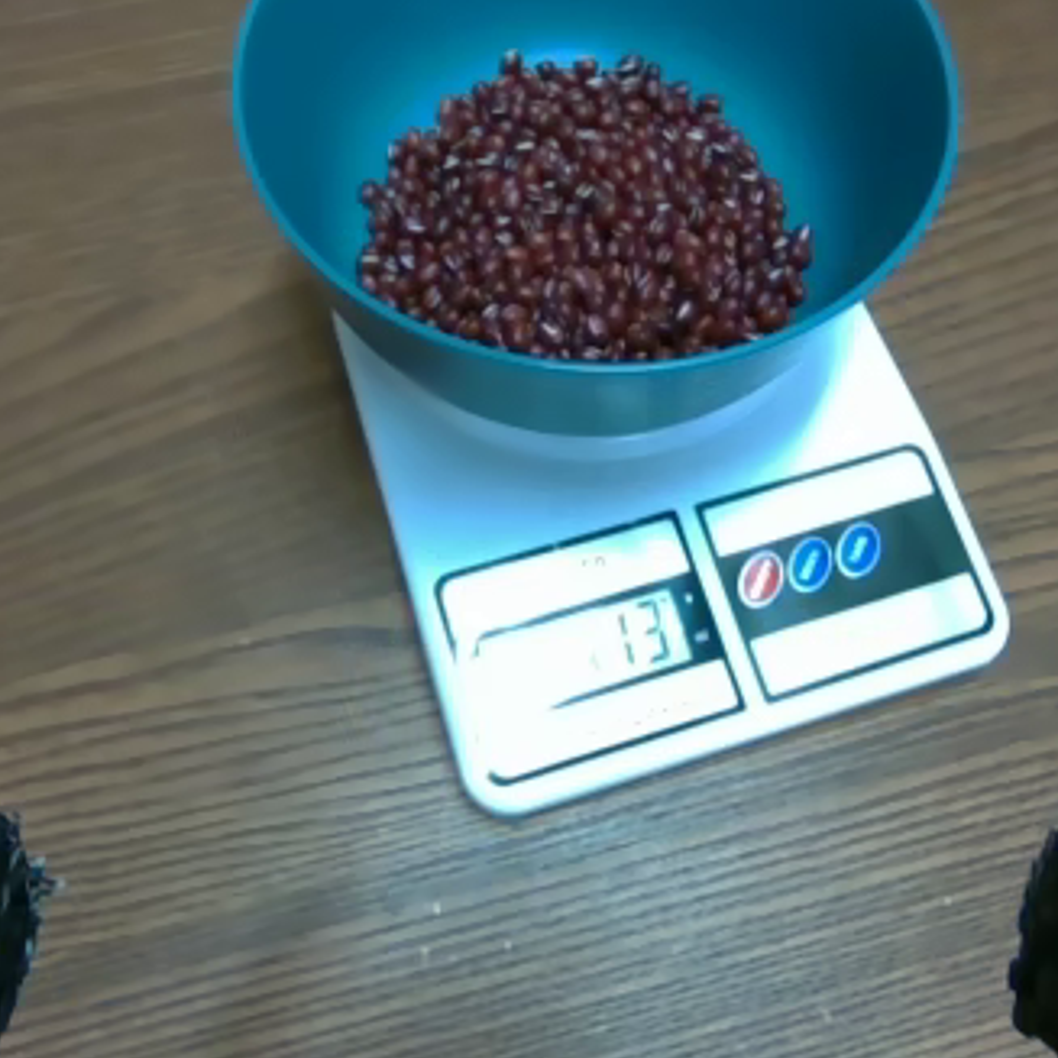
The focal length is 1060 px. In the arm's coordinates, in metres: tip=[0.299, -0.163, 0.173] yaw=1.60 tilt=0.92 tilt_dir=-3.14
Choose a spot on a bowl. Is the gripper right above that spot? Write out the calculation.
Bowl: pixel (286, 114)
Where the gripper would land: (509, 968)
Gap right in the image: about -0.060 m
Gap up in the image: about 0.185 m
Image right, in the arm's axes = (cos(yaw), sin(yaw)) = (cos(1.60), sin(1.60)) = (-0.029, 1.000)
Image up, in the arm's axes = (-sin(yaw), cos(yaw)) = (-1.000, -0.029)
Move = gap right * image right + gap up * image up = -0.060 * (-0.029, 1.000) + 0.185 * (-1.000, -0.029) = (-0.183, -0.065) m
Goal = tip + move = (0.299, -0.163) + (-0.183, -0.065) = (0.116, -0.228) m
Length of the move = sqrt((-0.183)^2 + (-0.065)^2) = 0.194 m
Lined up (within 0.02 m)? 0.194 >= 0.02, so no
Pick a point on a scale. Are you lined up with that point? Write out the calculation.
Scale: pixel (868, 619)
Where the gripper would land: (509, 968)
Gap right in the image: about 0.093 m
Gap up in the image: about 0.085 m
Image right, in the arm's axes = (cos(yaw), sin(yaw)) = (cos(1.60), sin(1.60)) = (-0.029, 1.000)
Image up, in the arm's axes = (-sin(yaw), cos(yaw)) = (-1.000, -0.029)
Move = gap right * image right + gap up * image up = 0.093 * (-0.029, 1.000) + 0.085 * (-1.000, -0.029) = (-0.088, 0.091) m
Goal = tip + move = (0.299, -0.163) + (-0.088, 0.091) = (0.211, -0.072) m
Length of the move = sqrt((-0.088)^2 + 0.091^2) = 0.127 m
Lined up (within 0.02 m)? 0.127 >= 0.02, so no
